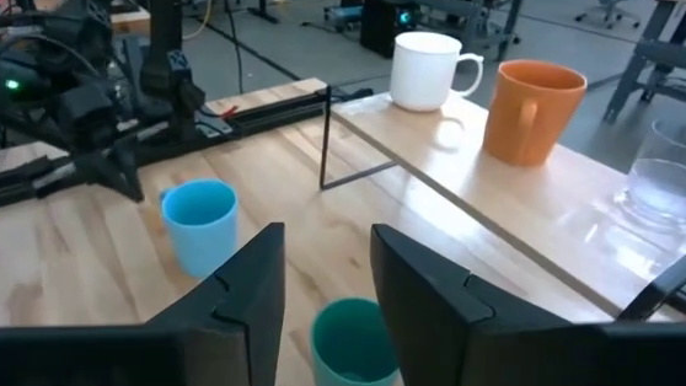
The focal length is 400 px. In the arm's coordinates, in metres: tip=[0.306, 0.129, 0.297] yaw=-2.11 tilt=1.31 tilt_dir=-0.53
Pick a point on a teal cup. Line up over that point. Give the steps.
Teal cup: pixel (353, 344)
Going straight down, the gripper lands: below the picture
Offset right in the picture ≈ 0.032 m
Offset up in the picture ≈ 0.129 m
Picture right, in the arm's axes = (cos(yaw), sin(yaw)) = (cos(-2.11), sin(-2.11)) = (-0.513, -0.858)
Picture up, in the arm's axes = (-sin(yaw), cos(yaw)) = (0.858, -0.513)
Move = offset right * picture right + offset up * picture up = 0.032 * (-0.513, -0.858) + 0.129 * (0.858, -0.513) = (0.094, -0.094) m
Target = tip + move = (0.306, 0.129) + (0.094, -0.094) = (0.400, 0.035) m
Distance to move = sqrt(0.094^2 + (-0.094)^2) = 0.133 m
Lined up before the move (within 0.02 m)? 0.133 >= 0.02, so no
